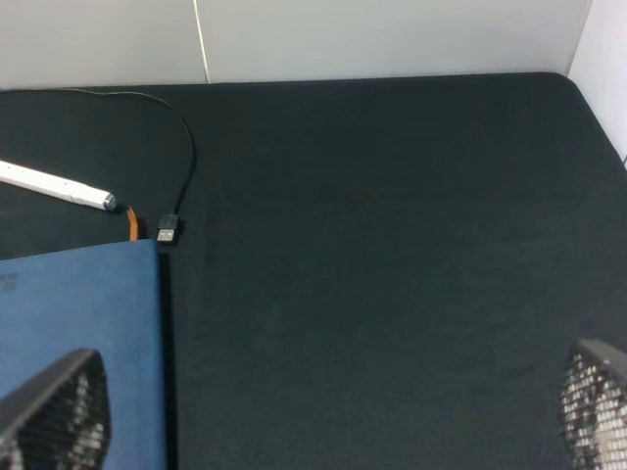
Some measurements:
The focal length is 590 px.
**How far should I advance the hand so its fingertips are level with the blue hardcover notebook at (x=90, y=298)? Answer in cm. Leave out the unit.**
25.7

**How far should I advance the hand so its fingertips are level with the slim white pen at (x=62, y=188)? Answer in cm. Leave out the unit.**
37.6

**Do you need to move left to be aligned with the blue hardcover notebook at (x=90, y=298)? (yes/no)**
Yes

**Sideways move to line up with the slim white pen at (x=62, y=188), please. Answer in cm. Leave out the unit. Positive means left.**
21.0

